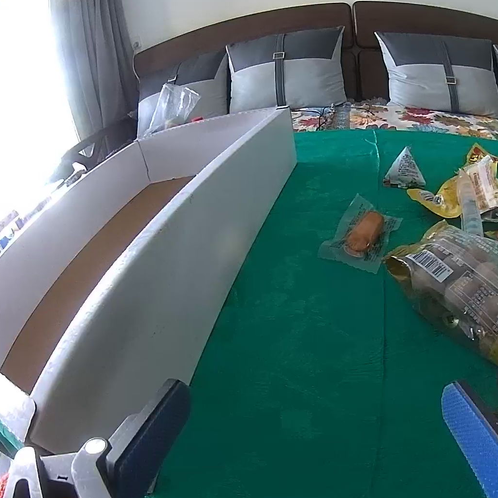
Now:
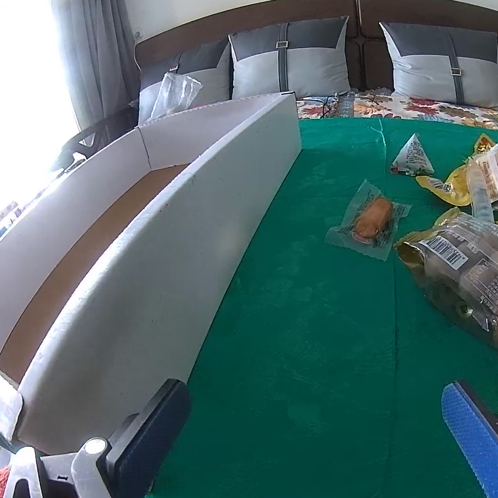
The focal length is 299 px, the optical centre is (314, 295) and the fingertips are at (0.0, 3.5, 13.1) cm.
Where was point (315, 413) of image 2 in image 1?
[306, 419]
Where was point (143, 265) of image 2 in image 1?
[146, 280]
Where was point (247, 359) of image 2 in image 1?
[243, 367]
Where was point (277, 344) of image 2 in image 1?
[271, 354]
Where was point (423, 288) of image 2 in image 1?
[411, 299]
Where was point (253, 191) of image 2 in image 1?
[249, 207]
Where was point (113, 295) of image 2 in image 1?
[118, 308]
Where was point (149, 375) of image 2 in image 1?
[149, 381]
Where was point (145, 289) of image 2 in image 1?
[148, 302]
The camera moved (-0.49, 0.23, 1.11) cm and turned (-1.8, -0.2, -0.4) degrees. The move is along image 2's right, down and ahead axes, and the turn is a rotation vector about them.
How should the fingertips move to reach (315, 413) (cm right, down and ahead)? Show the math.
Match in image 1: (306, 419)
Lens distortion: small
With the camera's turn undone = (306, 419) rotated by (1.8, 0.2, 0.4) degrees = (306, 408)
Parallax in x = 306 - 315 = -9 px, too small to triangulate
Depth ≈ 16.5 cm
Right of the camera ≈ 0.1 cm
Down from the camera ≈ 6.9 cm
From the fingertips = (right, down, depth) - fingertips = (0.1, 6.9, 16.5) - (0.0, 3.5, 13.1) = (0.1, 3.4, 3.4) cm
If I closed now, would that point be between the fingertips? no
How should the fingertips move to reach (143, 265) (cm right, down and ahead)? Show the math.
Match in image 1: (146, 280)
Lens distortion: too large to triangulate
Depth ≈ 13.6 cm
Right of the camera ≈ -8.8 cm
Down from the camera ≈ -1.6 cm
From the fingertips = (right, down, depth) - fingertips = (-8.8, -1.6, 13.6) - (0.0, 3.5, 13.1) = (-8.8, -5.1, 0.5) cm
If I closed now, would that point be between the fingertips? no
